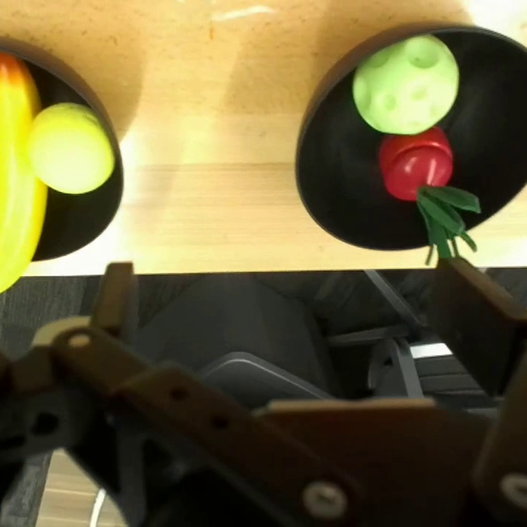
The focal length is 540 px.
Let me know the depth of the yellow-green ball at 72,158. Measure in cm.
33.1

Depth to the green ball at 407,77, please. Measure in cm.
32.1

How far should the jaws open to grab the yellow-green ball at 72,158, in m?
0.049

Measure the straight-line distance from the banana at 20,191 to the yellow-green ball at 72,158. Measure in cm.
4.5

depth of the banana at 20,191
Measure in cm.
34.8

